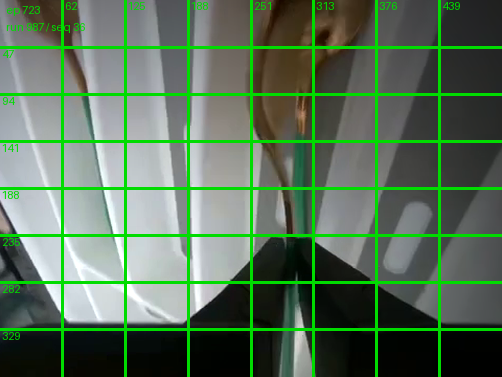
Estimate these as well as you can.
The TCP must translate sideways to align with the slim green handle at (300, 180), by 0.7 cm to the right.
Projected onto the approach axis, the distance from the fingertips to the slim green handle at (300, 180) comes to 5.6 cm.
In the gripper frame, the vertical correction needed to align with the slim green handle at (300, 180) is 0.6 cm up.
